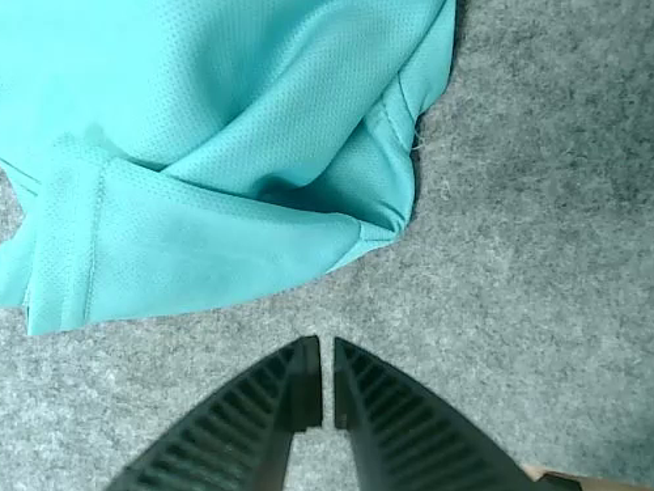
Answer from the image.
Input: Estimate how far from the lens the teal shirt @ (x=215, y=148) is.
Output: 15.1cm
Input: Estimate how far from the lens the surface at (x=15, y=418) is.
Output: 23.2cm
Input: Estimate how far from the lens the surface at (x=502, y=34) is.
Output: 17.8cm
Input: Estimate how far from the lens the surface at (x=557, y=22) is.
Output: 17.6cm
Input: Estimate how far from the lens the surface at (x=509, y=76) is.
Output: 18.0cm
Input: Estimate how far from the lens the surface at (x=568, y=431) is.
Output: 20.8cm
